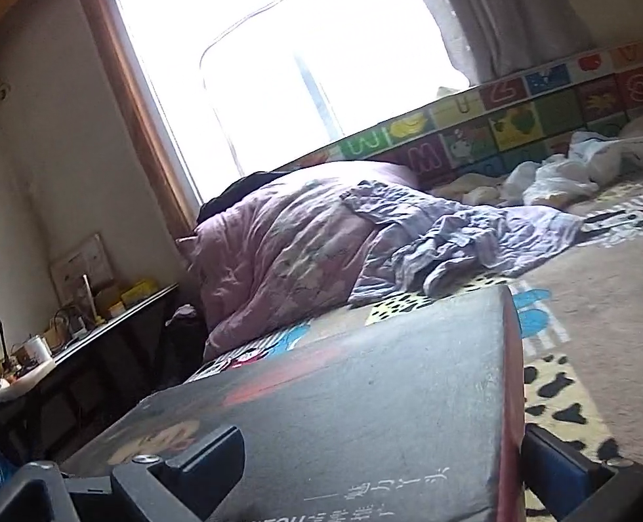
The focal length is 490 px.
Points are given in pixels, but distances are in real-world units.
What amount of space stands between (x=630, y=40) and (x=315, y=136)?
3.888ft

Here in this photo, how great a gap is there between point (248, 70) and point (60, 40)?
1022 mm

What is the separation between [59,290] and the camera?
6.881ft

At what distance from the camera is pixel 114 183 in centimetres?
196.6

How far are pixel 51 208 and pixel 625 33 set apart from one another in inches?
97.81

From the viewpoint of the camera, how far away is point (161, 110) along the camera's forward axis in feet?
6.231

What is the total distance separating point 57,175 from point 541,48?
6.793 feet

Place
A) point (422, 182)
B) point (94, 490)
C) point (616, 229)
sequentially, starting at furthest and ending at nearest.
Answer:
point (422, 182) > point (616, 229) > point (94, 490)

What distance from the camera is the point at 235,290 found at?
1.330 meters

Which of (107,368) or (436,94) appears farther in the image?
(107,368)

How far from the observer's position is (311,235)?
1.272 metres

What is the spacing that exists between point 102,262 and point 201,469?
7.032 ft

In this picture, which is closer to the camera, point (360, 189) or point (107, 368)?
point (360, 189)

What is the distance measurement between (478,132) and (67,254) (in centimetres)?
184.5

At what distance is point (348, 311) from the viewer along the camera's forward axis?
1.067 metres

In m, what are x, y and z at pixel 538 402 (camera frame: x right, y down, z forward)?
(0.203, 0.130, 0.412)

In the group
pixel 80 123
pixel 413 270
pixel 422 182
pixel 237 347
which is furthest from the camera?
pixel 80 123

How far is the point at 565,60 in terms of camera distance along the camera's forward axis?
4.520ft

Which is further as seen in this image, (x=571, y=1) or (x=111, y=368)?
(x=111, y=368)

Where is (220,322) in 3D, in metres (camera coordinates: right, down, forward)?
(-0.290, 0.168, 1.360)

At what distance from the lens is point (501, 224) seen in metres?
1.025

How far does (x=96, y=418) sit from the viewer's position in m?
1.966

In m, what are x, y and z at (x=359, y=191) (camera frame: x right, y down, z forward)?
(0.103, -0.194, 1.337)
